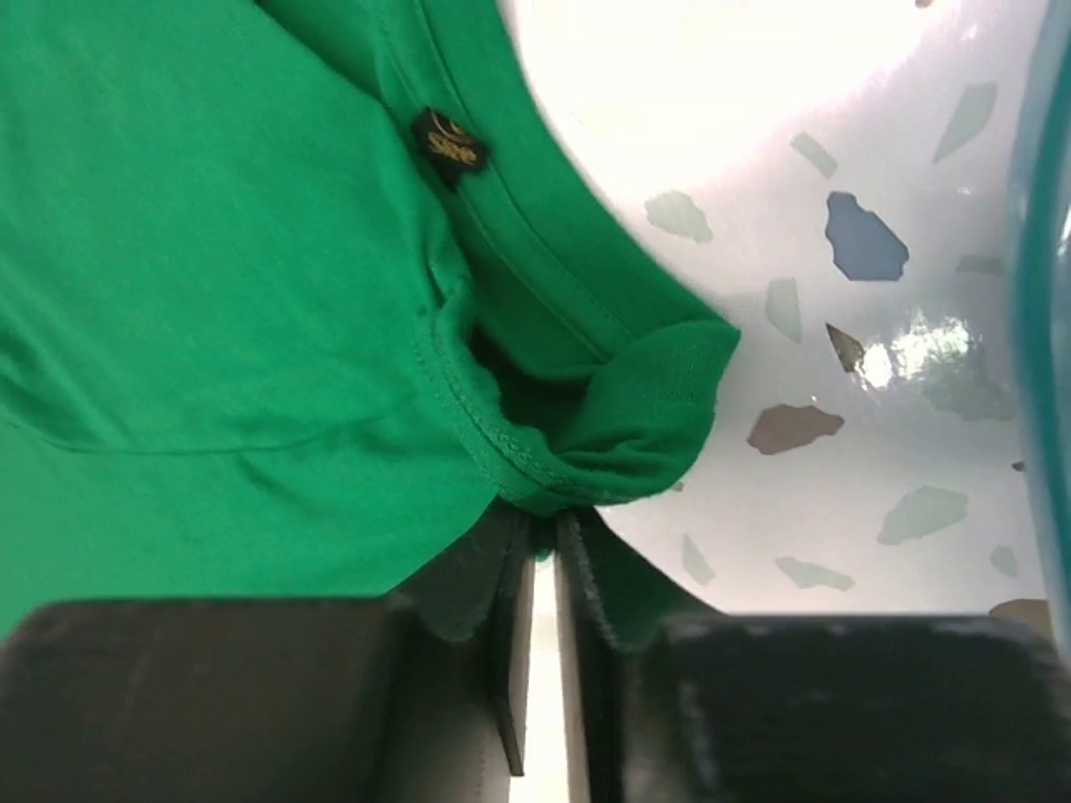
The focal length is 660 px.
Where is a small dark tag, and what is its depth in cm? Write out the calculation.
Location: (452, 149)
Edges: (425, 111), (472, 173)
Span in pixels = √((472 − 425)² + (173 − 111)²) = 78 px
Real span ≈ 1.7 cm
Depth = focal length × real span / span in pixels = 660 × 1.7 / 78 = 14.4 cm
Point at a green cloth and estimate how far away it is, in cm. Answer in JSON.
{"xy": [288, 355], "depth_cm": 18.3}
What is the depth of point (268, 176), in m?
0.167
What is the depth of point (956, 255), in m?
0.131
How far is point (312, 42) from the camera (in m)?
0.156
